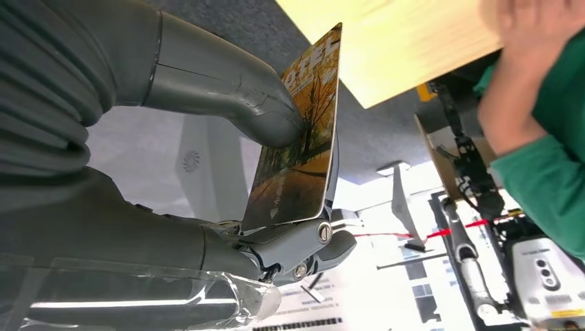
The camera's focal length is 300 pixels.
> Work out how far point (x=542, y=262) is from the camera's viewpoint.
About 133.4 centimeters
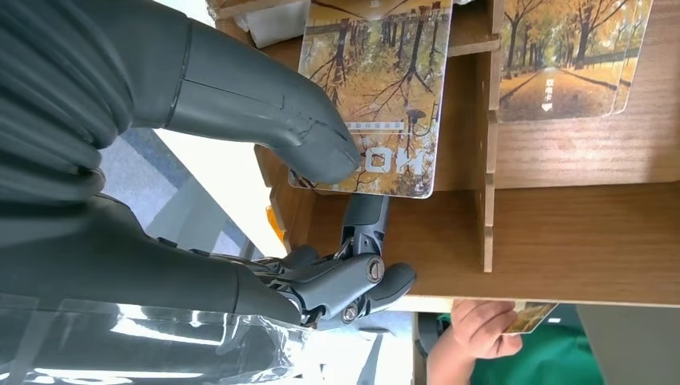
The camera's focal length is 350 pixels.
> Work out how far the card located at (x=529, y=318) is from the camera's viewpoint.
About 46.8 centimeters
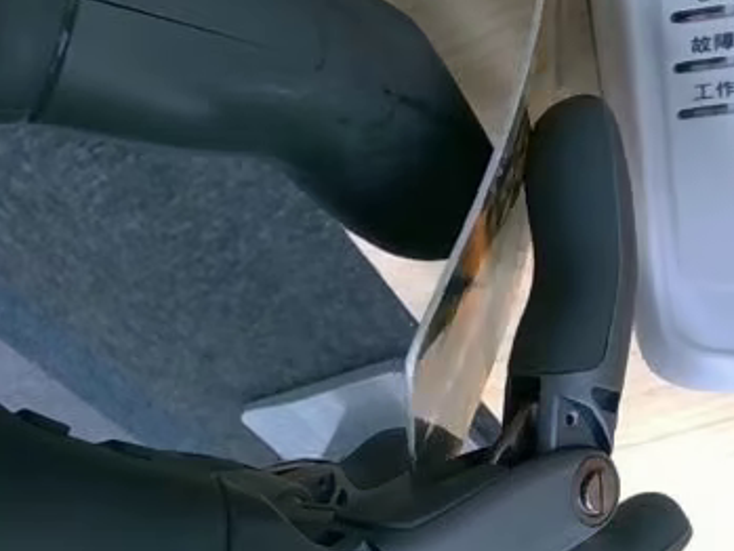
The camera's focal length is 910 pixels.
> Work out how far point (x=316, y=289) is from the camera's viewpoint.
About 136.3 centimeters
